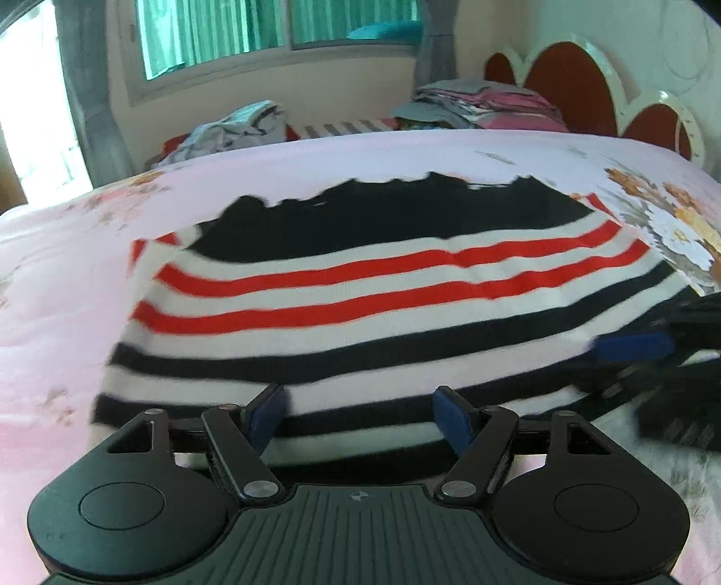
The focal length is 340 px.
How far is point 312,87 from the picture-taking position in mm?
1473

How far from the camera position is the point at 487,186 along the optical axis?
335 millimetres

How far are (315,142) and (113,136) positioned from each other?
158.1cm

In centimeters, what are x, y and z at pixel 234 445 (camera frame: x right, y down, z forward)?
(-3.3, 3.4, 7.8)

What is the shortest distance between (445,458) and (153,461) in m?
0.118

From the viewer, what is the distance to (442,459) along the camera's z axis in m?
0.136

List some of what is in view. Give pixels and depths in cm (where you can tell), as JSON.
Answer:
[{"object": "red headboard", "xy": [572, 85], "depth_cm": 100.5}, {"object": "bed", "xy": [59, 288]}]

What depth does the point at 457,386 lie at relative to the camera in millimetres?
162

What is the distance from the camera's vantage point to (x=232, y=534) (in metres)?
0.046

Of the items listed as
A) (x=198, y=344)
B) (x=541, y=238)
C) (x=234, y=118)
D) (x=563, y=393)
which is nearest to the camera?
(x=563, y=393)

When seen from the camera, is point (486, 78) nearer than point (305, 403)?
No

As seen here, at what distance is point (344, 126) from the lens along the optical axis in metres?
1.550

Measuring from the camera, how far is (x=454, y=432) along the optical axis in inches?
4.58

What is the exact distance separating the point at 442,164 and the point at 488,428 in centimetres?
38.6

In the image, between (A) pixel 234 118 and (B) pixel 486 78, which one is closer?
(A) pixel 234 118

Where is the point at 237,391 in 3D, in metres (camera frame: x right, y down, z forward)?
(-0.063, 0.040, 0.160)

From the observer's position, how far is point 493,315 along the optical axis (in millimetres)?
191

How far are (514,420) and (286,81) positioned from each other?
185.5 centimetres
